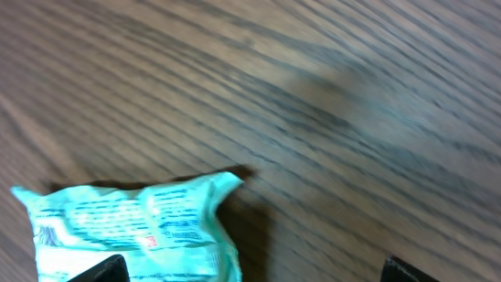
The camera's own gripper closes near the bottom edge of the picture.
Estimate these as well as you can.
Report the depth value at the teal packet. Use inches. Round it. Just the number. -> 5
